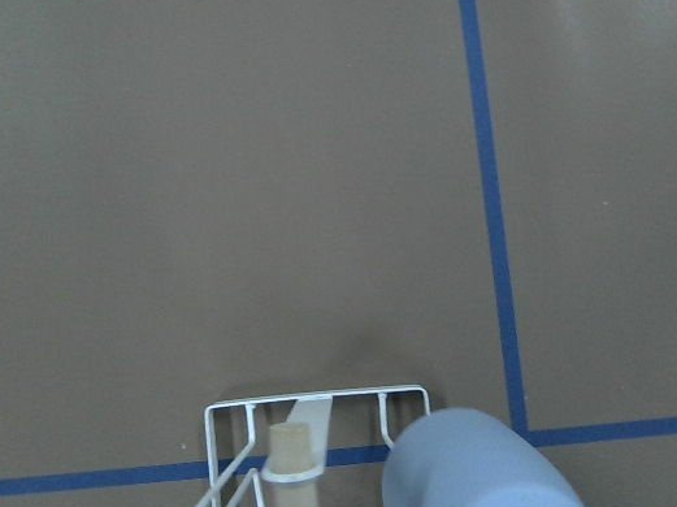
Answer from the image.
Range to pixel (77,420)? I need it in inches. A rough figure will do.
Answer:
approximately 15 in
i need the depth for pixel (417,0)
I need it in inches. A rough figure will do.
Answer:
approximately 16 in
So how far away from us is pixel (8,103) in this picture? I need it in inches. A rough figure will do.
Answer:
approximately 16 in
